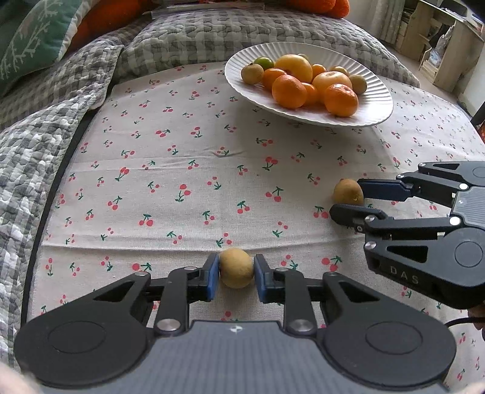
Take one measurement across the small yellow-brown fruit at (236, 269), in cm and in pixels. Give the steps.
Physical span ≈ 2.8 cm
Edge pixels: (236, 247), (236, 288)
Span in the image = 288 - 247 = 41 px
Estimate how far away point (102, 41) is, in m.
0.278
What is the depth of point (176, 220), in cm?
18.7
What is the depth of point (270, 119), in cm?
24.4
